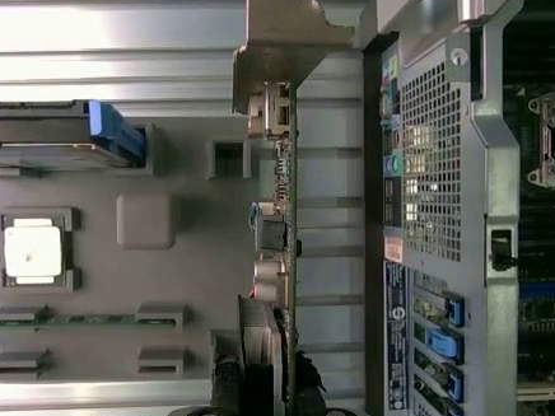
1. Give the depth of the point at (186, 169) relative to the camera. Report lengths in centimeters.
Roughly 39.1 centimeters
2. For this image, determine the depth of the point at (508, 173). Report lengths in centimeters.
Roughly 24.6 centimeters
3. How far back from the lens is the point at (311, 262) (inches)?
Roughly 16.1 inches
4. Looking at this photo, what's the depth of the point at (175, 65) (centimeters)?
Roughly 39.6 centimeters
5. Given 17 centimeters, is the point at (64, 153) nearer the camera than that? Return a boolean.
False
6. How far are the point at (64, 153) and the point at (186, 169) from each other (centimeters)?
Roughly 13.8 centimeters
